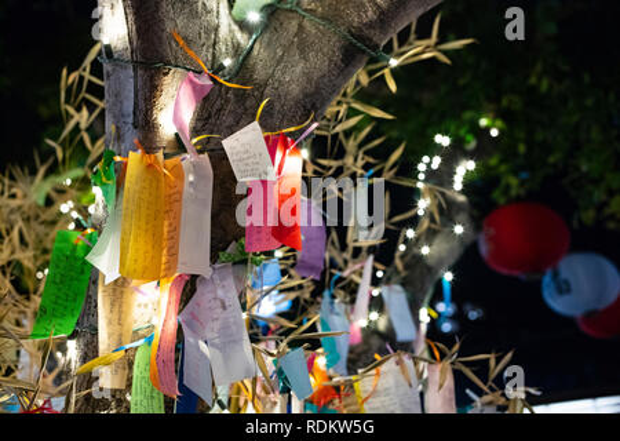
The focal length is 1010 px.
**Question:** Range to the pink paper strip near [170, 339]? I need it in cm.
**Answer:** Maybe 115.8 cm.

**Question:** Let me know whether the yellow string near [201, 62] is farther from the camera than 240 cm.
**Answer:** No

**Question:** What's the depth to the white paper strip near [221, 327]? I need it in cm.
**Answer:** The white paper strip near [221, 327] sits about 118.0 cm away.

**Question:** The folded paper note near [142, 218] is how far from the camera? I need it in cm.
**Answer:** Its depth is about 112.1 cm.

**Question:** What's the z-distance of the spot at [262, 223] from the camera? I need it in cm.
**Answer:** Approximately 115.0 cm.

